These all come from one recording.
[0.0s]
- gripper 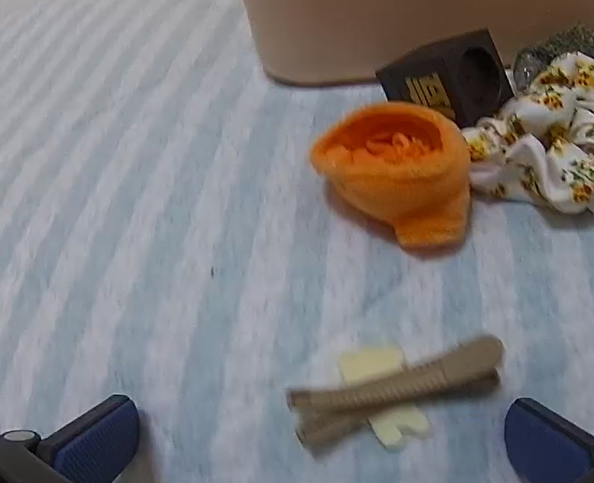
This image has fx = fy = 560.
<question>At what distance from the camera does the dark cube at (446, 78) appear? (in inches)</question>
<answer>About 7.5 inches from the camera.</answer>
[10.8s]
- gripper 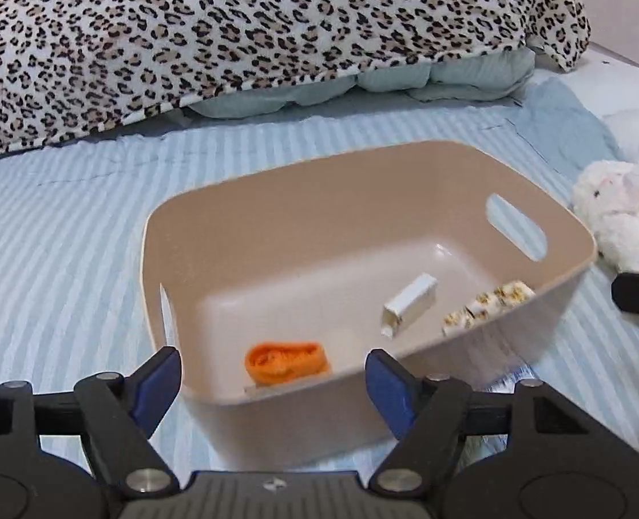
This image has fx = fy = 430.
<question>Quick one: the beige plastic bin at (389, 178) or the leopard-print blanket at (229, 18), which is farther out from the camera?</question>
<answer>The more distant is the leopard-print blanket.</answer>
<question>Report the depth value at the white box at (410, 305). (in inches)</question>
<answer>Roughly 13.3 inches.</answer>
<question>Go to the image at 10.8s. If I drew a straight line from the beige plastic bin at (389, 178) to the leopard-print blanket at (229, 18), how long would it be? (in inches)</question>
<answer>Somewhere around 15.1 inches.</answer>
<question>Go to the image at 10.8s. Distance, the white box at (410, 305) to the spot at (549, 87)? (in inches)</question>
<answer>~25.2 inches</answer>
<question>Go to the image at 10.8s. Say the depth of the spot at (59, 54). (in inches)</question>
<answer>Estimated at 21.2 inches.</answer>
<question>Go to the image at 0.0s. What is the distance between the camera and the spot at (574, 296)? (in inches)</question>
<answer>I'd say 6.2 inches.</answer>
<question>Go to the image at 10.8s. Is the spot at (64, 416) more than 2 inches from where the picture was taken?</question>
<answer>yes</answer>
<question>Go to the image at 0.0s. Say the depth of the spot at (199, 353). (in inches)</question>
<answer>6.2 inches, roughly.</answer>
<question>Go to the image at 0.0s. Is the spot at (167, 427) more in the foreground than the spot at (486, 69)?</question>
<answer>yes</answer>
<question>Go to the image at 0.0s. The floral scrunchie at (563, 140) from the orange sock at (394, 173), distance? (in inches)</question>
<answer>It's about 2.7 inches.</answer>
